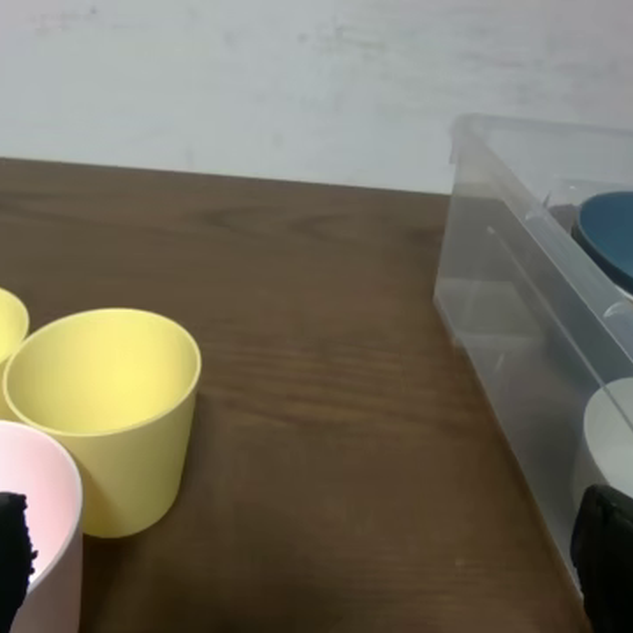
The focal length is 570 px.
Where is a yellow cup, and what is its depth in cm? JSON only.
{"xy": [104, 370], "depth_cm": 27.4}
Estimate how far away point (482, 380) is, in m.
0.367
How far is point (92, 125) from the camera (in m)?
0.570
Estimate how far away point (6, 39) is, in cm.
52.3
